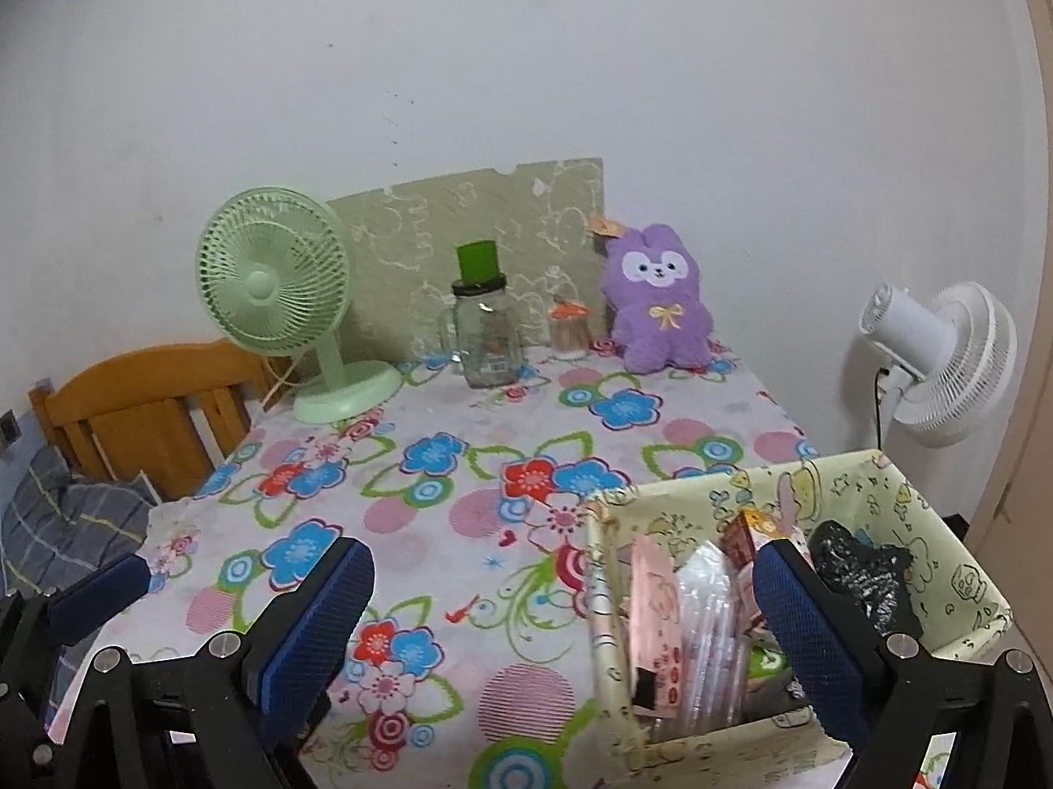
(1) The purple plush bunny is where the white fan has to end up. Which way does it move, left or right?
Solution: left
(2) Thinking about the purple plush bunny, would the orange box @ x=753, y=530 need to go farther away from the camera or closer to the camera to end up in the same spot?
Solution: farther
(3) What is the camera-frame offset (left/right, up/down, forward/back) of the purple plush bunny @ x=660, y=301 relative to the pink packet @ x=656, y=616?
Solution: 83 millimeters to the right, 239 millimeters up, 393 millimeters forward
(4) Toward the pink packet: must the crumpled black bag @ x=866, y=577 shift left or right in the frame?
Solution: left
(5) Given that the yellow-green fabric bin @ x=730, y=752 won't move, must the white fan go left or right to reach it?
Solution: left
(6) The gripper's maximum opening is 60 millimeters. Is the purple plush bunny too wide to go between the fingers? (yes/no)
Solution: yes
